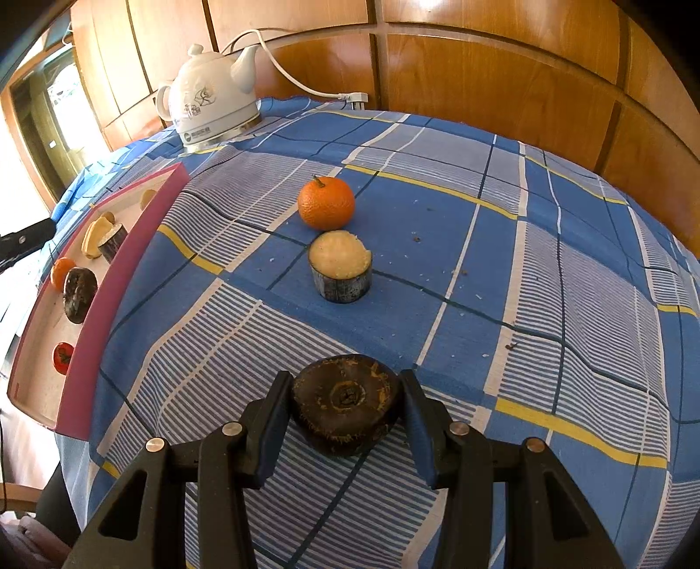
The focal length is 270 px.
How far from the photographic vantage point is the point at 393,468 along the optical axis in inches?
3.81

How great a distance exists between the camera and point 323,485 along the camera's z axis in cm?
9.5

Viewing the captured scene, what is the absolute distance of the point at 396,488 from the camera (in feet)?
0.30

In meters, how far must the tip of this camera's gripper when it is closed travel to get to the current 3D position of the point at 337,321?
0.03

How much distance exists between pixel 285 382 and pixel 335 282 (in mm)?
56

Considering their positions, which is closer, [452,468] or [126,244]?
[452,468]

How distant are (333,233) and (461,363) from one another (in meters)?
0.10

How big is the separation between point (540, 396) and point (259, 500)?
0.460 ft

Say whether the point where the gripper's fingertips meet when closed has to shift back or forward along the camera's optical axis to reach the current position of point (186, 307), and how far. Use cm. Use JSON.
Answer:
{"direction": "forward", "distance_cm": 2.3}

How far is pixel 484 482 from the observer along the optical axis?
0.05 m

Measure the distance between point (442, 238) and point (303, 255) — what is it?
9.5 cm

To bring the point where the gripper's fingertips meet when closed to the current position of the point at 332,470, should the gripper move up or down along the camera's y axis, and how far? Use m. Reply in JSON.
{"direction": "down", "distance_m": 0.033}

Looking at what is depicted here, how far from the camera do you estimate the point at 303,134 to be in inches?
11.43

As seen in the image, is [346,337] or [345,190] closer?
[346,337]

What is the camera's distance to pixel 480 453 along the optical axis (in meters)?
0.06

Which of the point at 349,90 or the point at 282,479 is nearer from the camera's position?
the point at 282,479

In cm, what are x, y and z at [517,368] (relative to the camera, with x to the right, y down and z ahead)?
(8.9, 3.2, 11.5)

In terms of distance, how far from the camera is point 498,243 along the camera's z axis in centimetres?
16.5

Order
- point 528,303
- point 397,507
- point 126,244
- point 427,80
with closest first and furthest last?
point 397,507, point 528,303, point 126,244, point 427,80

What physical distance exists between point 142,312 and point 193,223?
84 millimetres

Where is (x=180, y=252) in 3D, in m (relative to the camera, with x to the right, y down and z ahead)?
(-0.125, -0.041, 0.175)

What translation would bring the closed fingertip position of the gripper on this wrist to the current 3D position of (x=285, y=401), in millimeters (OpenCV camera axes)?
(-24, 1, -30)

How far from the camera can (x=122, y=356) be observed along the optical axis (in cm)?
12.9

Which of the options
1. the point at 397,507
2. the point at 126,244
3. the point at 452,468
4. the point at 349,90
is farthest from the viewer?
the point at 349,90

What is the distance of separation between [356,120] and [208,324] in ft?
1.10

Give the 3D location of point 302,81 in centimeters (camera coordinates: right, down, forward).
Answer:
(-7.9, -42.5, 37.4)

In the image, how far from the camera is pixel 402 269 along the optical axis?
15.9cm
